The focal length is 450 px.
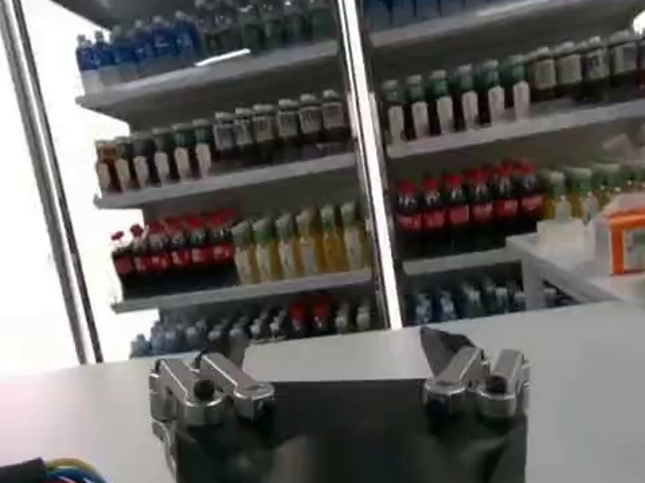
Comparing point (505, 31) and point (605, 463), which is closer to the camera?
point (605, 463)

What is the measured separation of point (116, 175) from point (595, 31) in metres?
1.675

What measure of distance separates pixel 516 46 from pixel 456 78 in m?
0.342

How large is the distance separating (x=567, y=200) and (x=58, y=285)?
228.7 centimetres

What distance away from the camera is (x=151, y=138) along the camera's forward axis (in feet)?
4.857

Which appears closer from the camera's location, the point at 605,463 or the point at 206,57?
the point at 605,463

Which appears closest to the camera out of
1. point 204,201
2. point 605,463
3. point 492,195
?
point 605,463

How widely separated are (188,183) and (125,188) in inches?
9.18

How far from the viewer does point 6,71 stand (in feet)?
7.041

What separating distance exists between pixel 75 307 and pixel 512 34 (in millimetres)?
2229

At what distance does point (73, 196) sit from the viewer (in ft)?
7.125

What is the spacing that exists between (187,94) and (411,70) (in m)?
0.762

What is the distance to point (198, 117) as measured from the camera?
168.7 cm

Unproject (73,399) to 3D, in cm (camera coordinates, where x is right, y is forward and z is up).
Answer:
(-32.3, 57.0, -20.4)

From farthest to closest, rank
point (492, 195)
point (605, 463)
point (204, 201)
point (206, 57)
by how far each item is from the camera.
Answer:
point (204, 201)
point (206, 57)
point (492, 195)
point (605, 463)

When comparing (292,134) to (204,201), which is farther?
(204,201)

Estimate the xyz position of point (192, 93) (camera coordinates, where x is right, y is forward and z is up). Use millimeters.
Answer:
(-439, 1510, 501)

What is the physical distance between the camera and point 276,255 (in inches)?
55.90

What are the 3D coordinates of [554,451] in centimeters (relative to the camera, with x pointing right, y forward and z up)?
(17.4, 32.7, -15.7)

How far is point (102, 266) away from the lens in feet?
7.197

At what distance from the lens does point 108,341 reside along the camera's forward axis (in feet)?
7.357

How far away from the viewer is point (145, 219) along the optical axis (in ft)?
5.988

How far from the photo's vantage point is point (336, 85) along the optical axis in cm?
158.2
